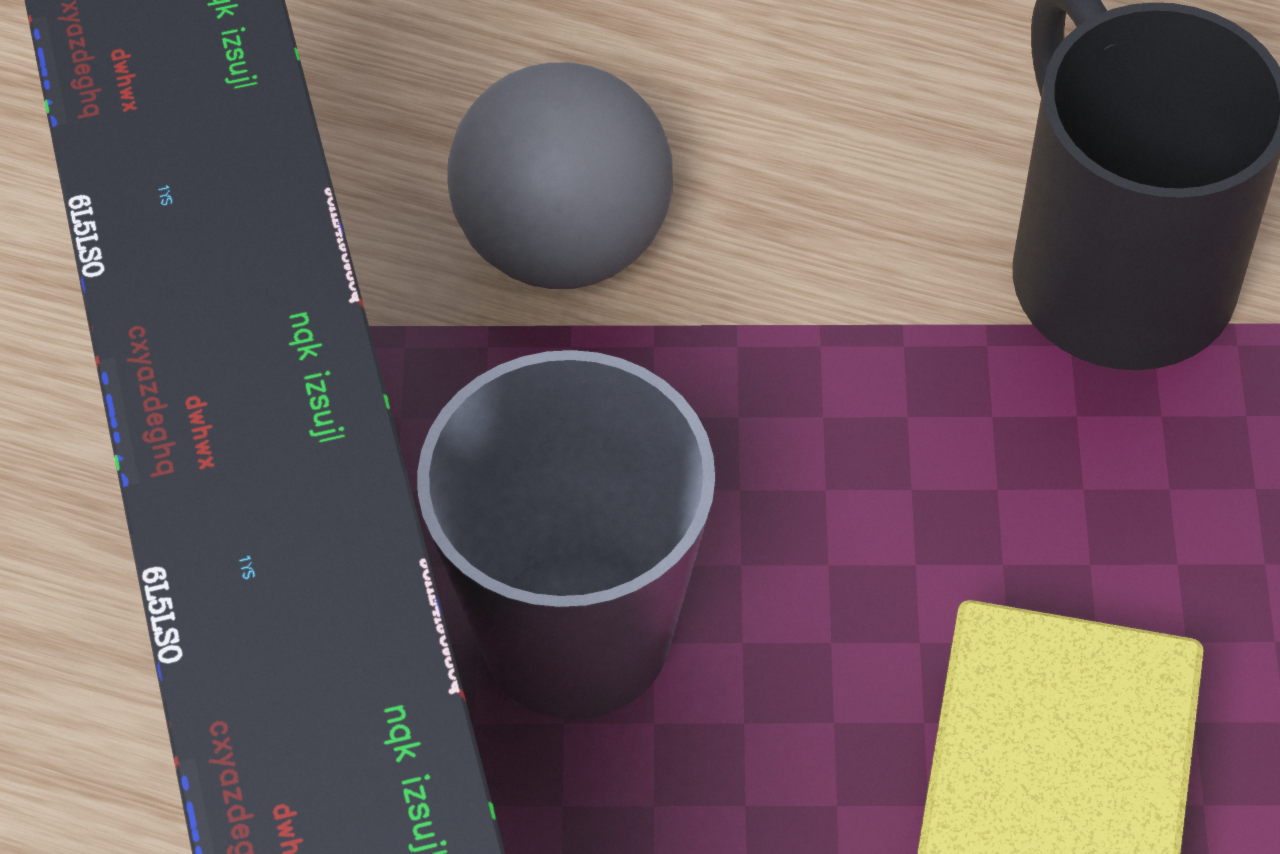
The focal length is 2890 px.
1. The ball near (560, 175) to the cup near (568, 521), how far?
That's roughly 99 mm.
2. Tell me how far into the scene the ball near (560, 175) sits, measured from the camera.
It's 820 mm away.
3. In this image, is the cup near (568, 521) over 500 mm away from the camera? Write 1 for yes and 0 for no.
1
